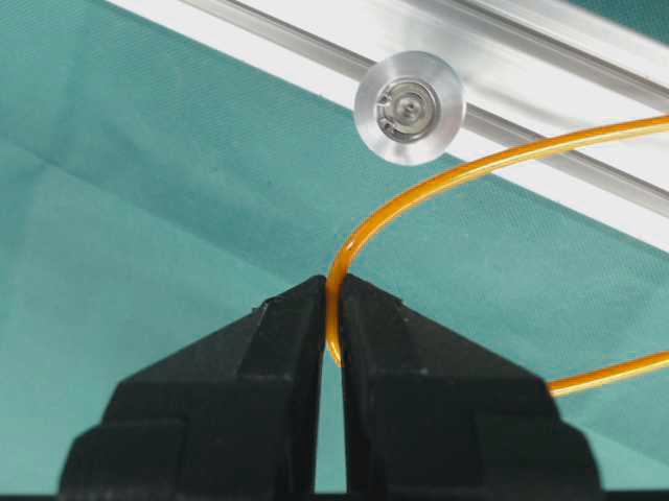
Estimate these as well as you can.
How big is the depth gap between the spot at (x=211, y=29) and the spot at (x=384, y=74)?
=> 0.048 m.
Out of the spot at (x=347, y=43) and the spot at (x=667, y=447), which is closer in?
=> The spot at (x=347, y=43).
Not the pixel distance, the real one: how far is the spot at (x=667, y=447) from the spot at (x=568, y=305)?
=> 0.076 m.
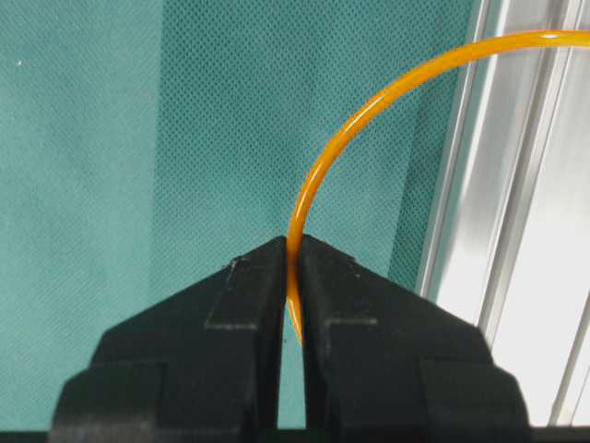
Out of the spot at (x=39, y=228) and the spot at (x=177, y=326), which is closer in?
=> The spot at (x=177, y=326).
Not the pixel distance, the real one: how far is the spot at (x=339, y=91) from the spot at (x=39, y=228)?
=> 0.112 m.
